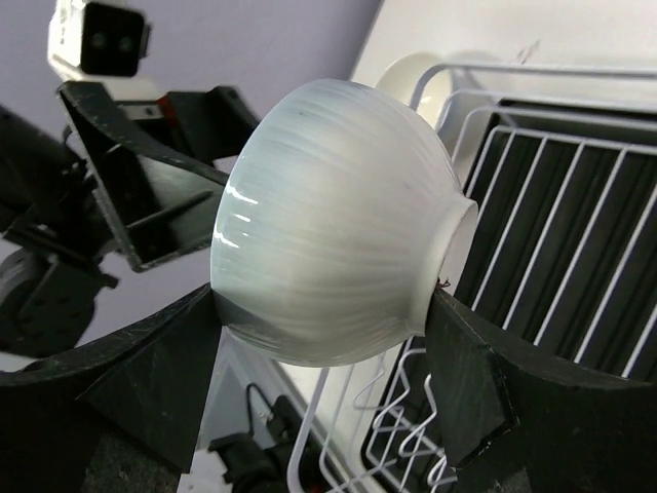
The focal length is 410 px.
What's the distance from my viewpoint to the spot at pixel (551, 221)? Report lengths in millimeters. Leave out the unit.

328

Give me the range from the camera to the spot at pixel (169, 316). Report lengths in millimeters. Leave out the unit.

108

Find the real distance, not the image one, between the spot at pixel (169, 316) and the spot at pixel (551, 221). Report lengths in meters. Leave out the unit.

0.314

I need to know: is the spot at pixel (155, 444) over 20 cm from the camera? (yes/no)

No

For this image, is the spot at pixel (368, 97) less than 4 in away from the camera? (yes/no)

No

